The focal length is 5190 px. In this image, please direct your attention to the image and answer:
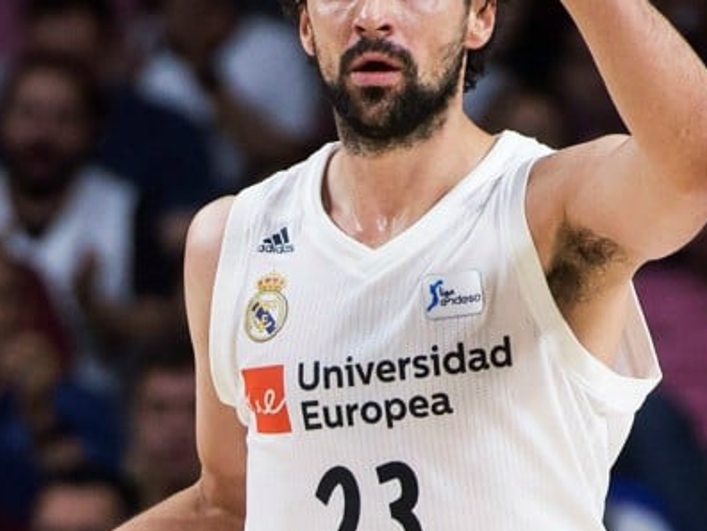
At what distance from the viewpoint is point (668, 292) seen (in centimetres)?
1785

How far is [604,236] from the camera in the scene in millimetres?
8671

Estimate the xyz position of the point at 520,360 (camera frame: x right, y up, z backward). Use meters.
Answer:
(0.29, -0.16, -9.00)

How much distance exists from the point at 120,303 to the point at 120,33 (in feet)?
8.99

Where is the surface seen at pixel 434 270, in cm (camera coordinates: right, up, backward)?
(14, -1, -915)

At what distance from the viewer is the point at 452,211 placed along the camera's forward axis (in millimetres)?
9269

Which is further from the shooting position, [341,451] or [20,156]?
[20,156]

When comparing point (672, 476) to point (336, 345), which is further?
point (672, 476)

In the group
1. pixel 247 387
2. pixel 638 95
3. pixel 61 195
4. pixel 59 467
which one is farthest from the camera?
pixel 61 195

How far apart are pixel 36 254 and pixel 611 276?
10.2 metres

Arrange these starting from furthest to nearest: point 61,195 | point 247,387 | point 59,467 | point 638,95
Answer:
point 61,195
point 59,467
point 247,387
point 638,95

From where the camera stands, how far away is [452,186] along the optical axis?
942cm

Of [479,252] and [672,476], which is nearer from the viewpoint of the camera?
[479,252]

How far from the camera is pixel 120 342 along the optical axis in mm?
18244

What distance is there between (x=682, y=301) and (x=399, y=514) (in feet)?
28.8

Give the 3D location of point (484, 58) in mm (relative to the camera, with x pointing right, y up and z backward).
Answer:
(249, 392, -9845)

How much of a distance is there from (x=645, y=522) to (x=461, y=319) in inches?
256

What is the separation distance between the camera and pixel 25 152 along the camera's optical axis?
1892 centimetres

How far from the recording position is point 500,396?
902 cm

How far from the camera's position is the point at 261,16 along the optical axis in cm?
2030

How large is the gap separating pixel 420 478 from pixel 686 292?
8828mm

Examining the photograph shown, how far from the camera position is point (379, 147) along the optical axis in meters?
9.41

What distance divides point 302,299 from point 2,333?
808 centimetres
